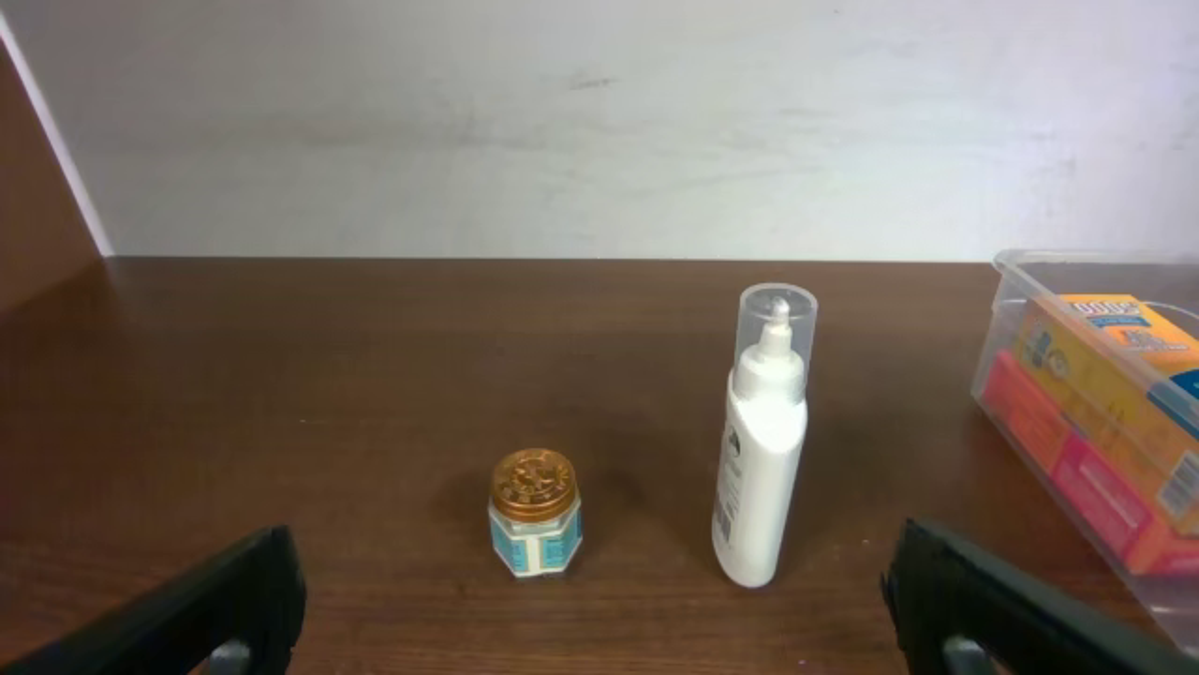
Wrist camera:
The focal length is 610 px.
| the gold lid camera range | 27.4 cm. |
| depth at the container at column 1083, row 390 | 31.4 cm. |
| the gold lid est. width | 3.8 cm. |
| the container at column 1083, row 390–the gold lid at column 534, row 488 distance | 28.8 cm. |
